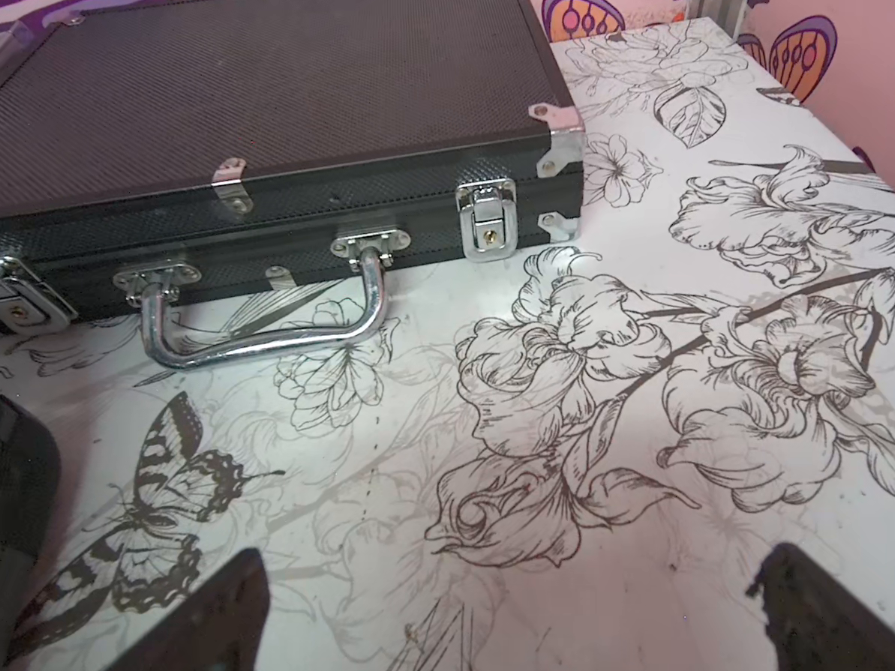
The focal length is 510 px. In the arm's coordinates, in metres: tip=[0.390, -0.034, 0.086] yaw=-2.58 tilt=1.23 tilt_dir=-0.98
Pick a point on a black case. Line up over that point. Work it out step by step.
Black case: at (242, 106)
Going straight down, the gripper lands at: (532, 662)
Error right in the picture ≈ -0.133 m
Error up in the picture ≈ 0.194 m
Picture right, in the arm's axes = (cos(yaw), sin(yaw)) = (cos(-2.58), sin(-2.58)) = (-0.846, -0.533)
Picture up, in the arm's axes = (-sin(yaw), cos(yaw)) = (0.533, -0.846)
Move = error right * picture right + error up * picture up = -0.133 * (-0.846, -0.533) + 0.194 * (0.533, -0.846) = (0.216, -0.093) m
Goal = tip + move = (0.390, -0.034) + (0.216, -0.093) = (0.606, -0.127) m
Length of the move = sqrt(0.216^2 + (-0.093)^2) = 0.235 m
Lined up before the move (within 0.02 m)? 0.235 >= 0.02, so no
